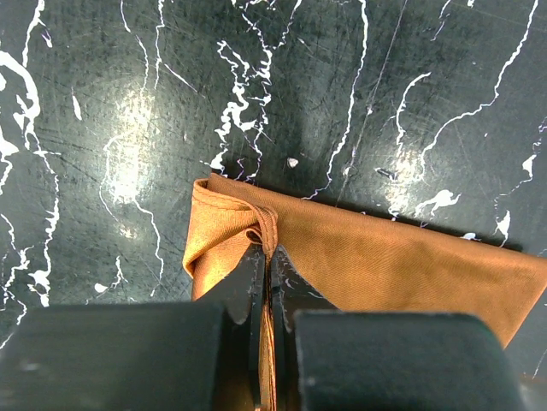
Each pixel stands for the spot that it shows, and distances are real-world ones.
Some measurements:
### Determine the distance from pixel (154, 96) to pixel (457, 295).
7.6 in.

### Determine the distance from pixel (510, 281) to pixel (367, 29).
6.2 in.

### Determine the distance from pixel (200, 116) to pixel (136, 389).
5.5 in.

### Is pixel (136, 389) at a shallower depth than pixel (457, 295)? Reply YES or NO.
YES.

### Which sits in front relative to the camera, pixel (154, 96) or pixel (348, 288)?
Pixel (154, 96).

